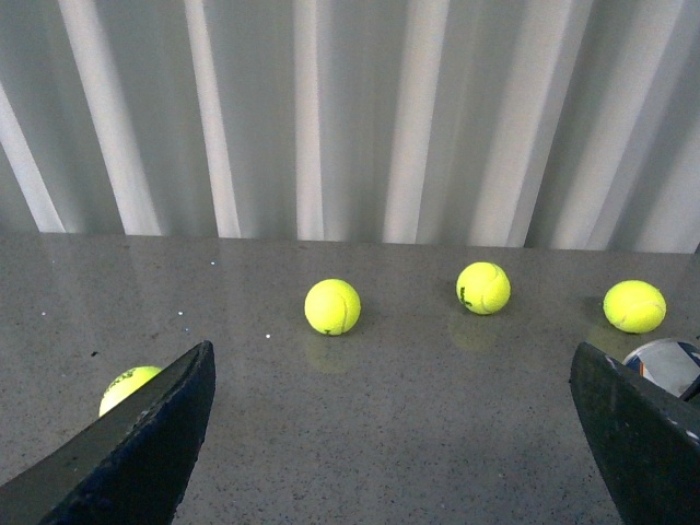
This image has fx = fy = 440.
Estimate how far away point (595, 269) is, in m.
0.706
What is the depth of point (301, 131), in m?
0.646
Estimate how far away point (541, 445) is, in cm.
41.2
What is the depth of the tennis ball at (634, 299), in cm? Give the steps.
True size ≈ 6.7 cm
Edges: (634, 280), (634, 333)
Size in the image = 333 - 280 = 53 px
Depth = focal length × true size / size in the image = 440 × 6.7 / 53 = 55.6 cm
